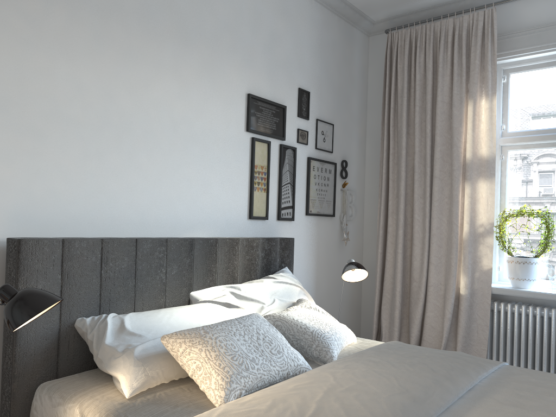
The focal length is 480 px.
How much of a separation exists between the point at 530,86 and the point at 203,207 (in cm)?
249

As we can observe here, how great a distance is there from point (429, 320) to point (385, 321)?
0.32 metres

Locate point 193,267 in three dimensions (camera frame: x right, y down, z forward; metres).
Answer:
(-0.42, 0.25, 2.40)

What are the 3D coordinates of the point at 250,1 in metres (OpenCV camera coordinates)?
(-0.17, -1.31, 2.93)

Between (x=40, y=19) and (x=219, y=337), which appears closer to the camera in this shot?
(x=219, y=337)

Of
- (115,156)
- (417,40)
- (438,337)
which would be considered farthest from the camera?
(417,40)

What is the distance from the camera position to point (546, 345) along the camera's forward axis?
3067mm

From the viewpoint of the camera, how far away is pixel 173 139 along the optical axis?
8.18ft

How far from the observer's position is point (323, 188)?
3581mm

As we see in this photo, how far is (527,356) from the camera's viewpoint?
127 inches

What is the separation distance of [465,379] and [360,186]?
241 cm

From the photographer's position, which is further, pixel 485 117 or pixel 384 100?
pixel 384 100

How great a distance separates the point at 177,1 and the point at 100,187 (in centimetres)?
108

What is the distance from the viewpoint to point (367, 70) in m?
4.09

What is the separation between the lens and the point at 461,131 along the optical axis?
333cm

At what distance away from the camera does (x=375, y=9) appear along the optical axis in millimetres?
3734

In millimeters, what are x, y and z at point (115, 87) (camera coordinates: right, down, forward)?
(-750, -603, 2229)

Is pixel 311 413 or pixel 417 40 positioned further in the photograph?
pixel 417 40

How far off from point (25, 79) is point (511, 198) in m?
3.13

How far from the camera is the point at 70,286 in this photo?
1.91m

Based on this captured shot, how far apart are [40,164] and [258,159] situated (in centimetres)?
134

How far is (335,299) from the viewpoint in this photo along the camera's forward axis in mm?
3746

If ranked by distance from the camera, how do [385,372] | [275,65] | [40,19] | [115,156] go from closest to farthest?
[385,372] < [40,19] < [115,156] < [275,65]
